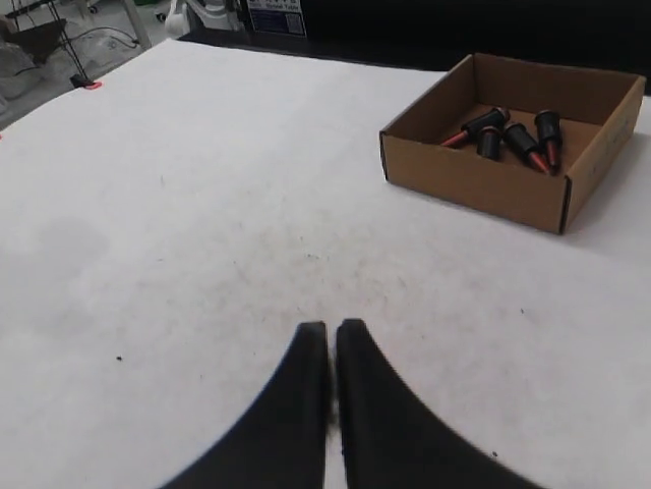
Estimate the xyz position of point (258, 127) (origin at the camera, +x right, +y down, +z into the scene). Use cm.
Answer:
(-7.4, -10.1, 53.0)

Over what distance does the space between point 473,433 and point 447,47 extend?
0.503 metres

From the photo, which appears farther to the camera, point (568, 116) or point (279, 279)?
point (568, 116)

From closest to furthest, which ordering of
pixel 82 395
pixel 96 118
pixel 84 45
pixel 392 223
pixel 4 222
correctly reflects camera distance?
pixel 82 395 → pixel 392 223 → pixel 4 222 → pixel 96 118 → pixel 84 45

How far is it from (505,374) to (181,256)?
0.818ft

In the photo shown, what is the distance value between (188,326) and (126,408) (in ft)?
0.200

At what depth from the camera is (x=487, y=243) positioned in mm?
342

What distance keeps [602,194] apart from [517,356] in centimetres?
15.6

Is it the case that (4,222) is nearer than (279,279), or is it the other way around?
(279,279)

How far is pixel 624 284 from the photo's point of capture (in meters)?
0.295

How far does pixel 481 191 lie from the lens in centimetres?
35.8

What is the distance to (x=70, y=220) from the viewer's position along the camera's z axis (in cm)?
45.9

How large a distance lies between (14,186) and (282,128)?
0.284 meters

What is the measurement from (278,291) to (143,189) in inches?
8.21

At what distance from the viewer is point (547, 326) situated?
284 millimetres

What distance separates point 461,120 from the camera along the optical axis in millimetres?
476

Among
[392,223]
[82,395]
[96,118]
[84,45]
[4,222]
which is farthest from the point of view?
[84,45]

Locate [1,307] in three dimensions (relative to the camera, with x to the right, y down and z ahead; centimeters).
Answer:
(-25.0, 6.4, 38.5)

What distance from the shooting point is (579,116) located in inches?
17.18

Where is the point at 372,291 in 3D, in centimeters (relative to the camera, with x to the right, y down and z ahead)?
(2.9, 4.5, 32.9)

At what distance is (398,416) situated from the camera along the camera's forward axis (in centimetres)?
8.0

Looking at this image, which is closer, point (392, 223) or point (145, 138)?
point (392, 223)

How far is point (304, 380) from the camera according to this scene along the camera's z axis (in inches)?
3.63
